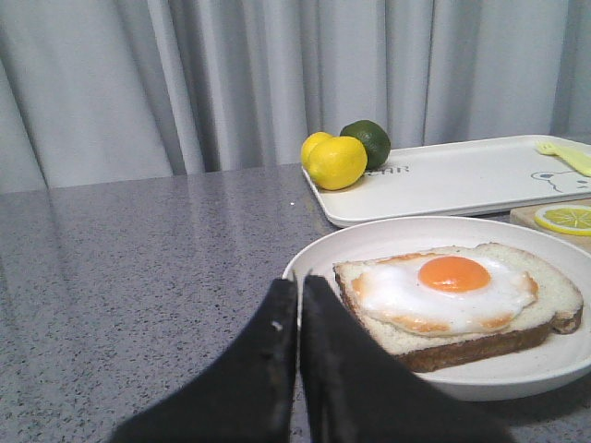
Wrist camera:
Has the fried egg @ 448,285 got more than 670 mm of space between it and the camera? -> No
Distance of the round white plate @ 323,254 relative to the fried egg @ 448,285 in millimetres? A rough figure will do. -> 102
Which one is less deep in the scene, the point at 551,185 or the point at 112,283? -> point at 112,283
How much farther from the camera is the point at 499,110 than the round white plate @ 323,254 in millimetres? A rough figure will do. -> 429
